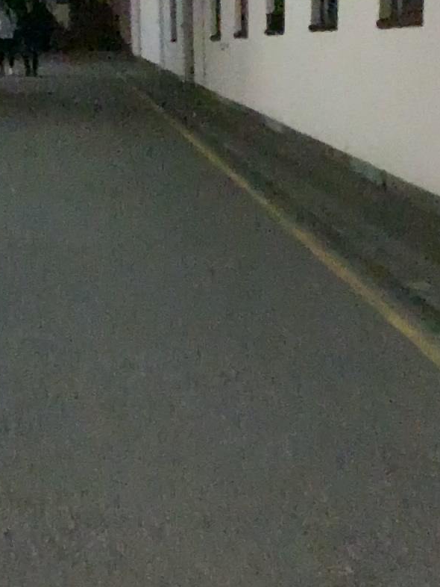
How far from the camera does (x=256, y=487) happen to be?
3.60 metres

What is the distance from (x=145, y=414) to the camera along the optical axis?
4205 millimetres

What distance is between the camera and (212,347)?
499 cm

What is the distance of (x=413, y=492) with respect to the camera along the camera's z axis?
141 inches

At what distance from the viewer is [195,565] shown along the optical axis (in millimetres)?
3083
